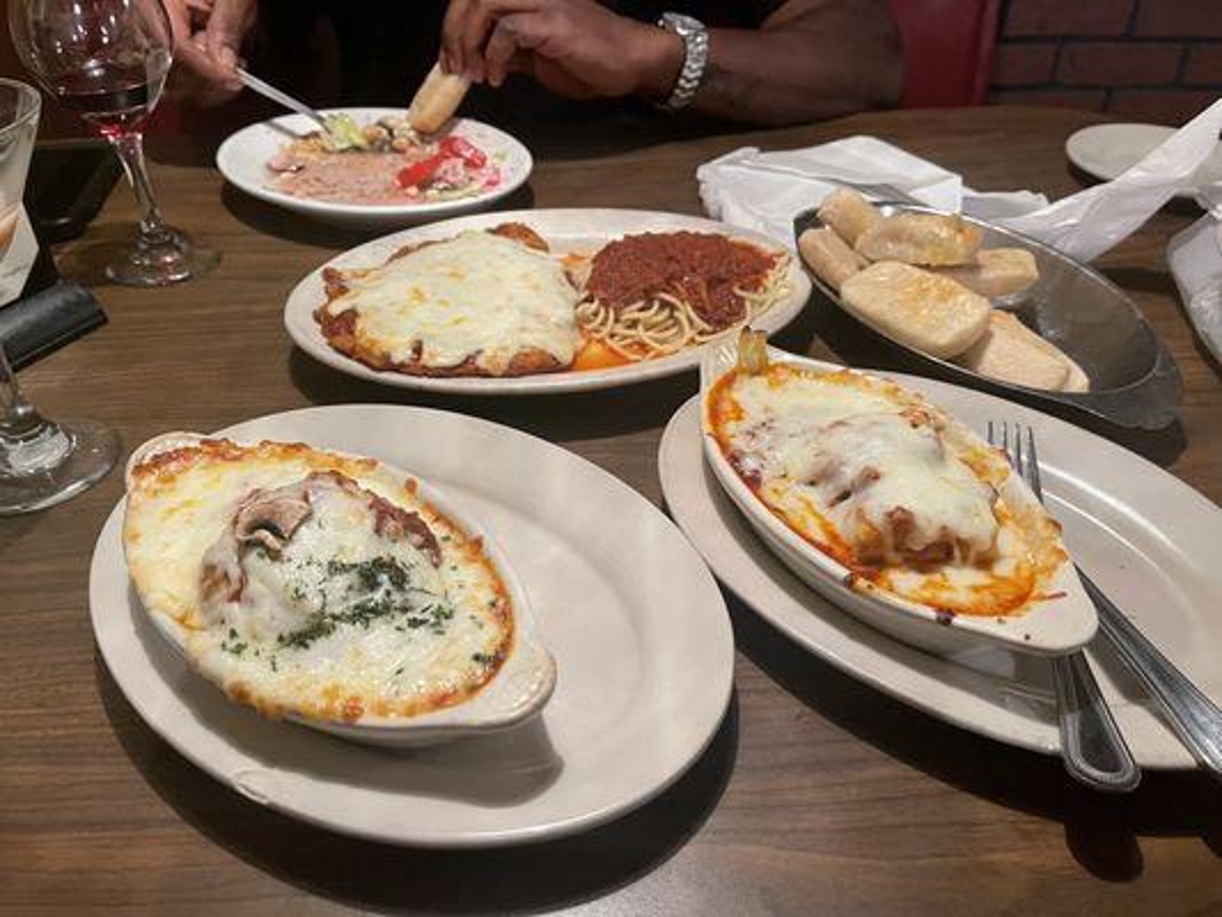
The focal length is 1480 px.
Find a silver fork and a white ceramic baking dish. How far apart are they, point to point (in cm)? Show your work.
Silver fork: pixel (1076, 679), depth ≈ 66.1 cm
White ceramic baking dish: pixel (893, 608), depth ≈ 66.3 cm
Gap across the image ≈ 8.7 cm
Depth gap = 66.3 − 66.1 = 0.2 cm
Straight-line distance = √(gap across the image² + depth gap²) = √(8.7² + 0.2²) = 8.7 cm
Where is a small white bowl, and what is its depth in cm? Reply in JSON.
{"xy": [457, 718], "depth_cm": 59.4}
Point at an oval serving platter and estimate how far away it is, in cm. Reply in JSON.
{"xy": [1064, 326], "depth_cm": 99.9}
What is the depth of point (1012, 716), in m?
0.646
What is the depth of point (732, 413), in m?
0.786
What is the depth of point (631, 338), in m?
0.967
